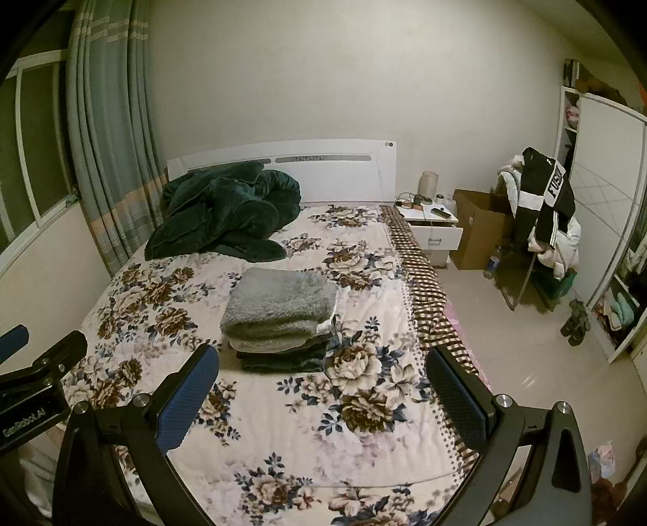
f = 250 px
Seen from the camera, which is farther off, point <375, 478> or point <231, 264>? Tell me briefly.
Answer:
Point <231, 264> is the more distant one.
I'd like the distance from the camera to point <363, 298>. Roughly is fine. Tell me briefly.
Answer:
It's roughly 96 cm from the lens.
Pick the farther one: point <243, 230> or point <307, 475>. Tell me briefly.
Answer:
Point <243, 230> is further away.
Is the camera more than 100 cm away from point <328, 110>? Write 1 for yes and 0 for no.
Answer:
1
